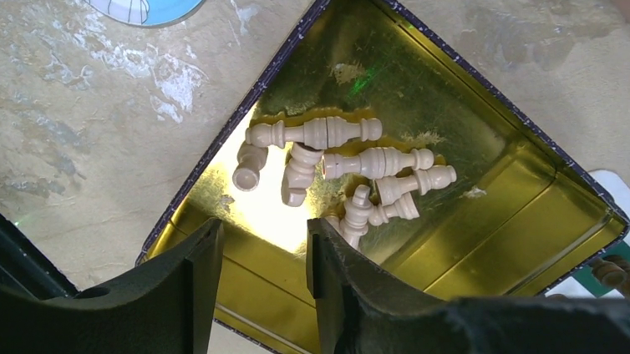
The gold tin at (525, 218) lies at roughly 8.1 inches from the camera.
The TCP must translate sideways to align with the gold tin at (525, 218), by 5.7 inches to the right.
